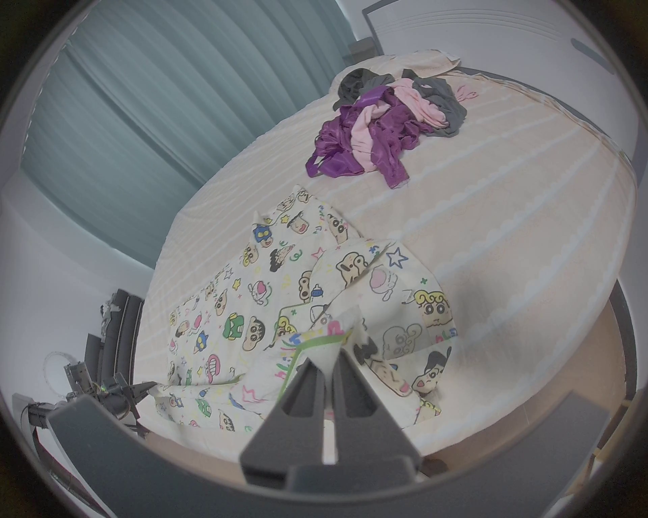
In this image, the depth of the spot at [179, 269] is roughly 56.0 centimetres.
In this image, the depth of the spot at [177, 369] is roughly 29.6 centimetres.
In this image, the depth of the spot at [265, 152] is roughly 70.0 centimetres.
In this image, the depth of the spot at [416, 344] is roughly 14.9 centimetres.
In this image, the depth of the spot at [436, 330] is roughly 14.9 centimetres.
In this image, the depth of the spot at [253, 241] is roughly 33.2 centimetres.
